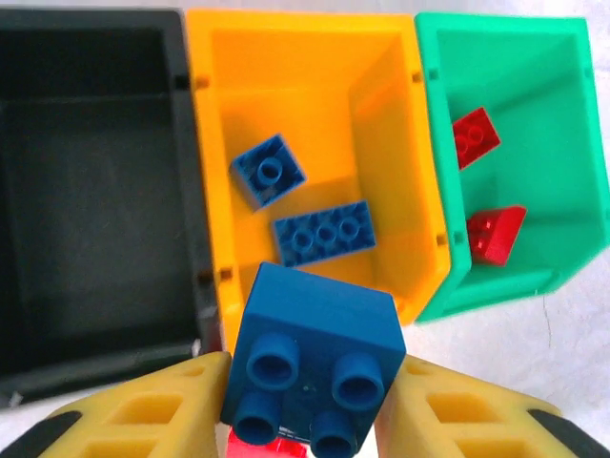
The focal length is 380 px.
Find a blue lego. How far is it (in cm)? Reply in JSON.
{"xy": [320, 352], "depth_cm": 7.5}
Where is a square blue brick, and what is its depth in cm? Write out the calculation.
Location: (265, 172)
Edge pixels: (239, 188), (292, 157)
Size in pixels = √((292 - 239)² + (188 - 157)²) = 61 px
True size ≈ 3.8 cm
Distance = focal length × true size / size in pixels = 380 × 3.8 / 61 = 23.7 cm
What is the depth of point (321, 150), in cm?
26.2
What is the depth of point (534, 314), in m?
0.309
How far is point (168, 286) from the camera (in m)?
0.237
